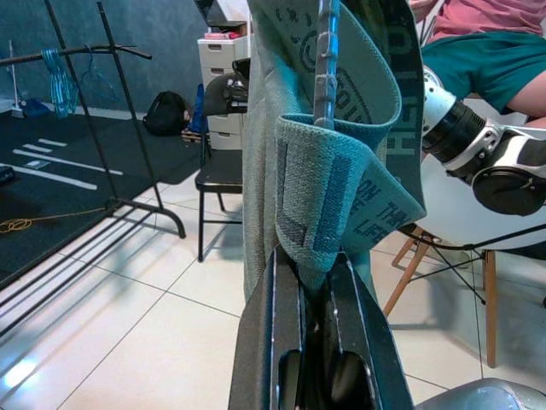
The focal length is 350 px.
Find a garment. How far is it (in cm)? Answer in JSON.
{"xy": [491, 64], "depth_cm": 91.7}
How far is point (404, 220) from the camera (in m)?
0.106
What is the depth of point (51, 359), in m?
1.029
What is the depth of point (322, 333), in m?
0.071
